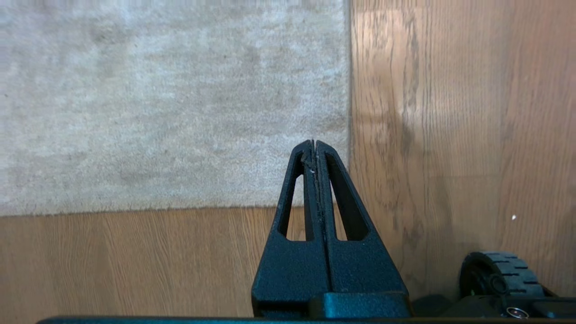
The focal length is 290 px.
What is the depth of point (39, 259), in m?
0.612
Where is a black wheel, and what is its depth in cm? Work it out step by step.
Location: (497, 273)
Endpoints: (460, 274), (533, 273)
Size in the image = √((533 − 460)² + (274 − 273)²) = 73 px
True size ≈ 11.8 cm
Depth = focal length × true size / size in the image = 290 × 11.8 / 73 = 46.9 cm
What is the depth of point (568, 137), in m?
0.521
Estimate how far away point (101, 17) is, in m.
0.519
